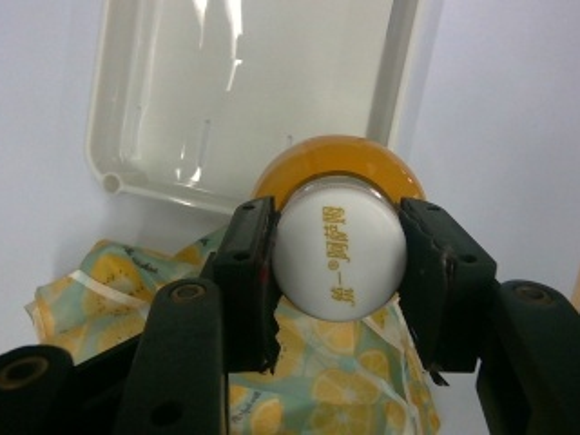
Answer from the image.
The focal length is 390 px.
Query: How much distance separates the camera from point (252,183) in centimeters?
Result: About 29.7 centimeters.
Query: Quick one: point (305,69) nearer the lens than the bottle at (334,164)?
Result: No.
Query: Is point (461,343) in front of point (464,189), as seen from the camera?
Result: Yes.
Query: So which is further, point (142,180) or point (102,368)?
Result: Point (142,180).
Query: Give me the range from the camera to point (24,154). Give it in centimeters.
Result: About 32.2 centimeters.
